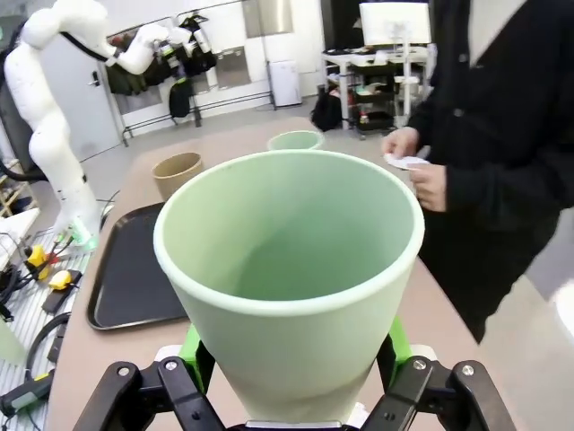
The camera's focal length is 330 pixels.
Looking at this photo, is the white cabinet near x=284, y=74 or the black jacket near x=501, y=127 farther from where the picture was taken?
the white cabinet
